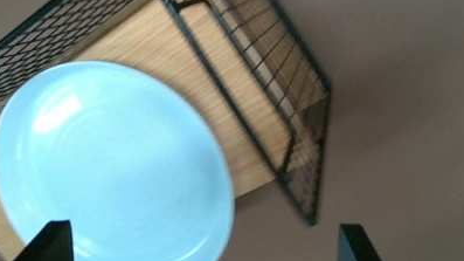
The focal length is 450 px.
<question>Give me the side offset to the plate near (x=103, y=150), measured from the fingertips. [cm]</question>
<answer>8.3cm left</answer>
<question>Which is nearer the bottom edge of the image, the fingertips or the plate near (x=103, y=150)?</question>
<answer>the fingertips</answer>
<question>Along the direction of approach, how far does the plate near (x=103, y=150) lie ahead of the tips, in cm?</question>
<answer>15.0cm</answer>
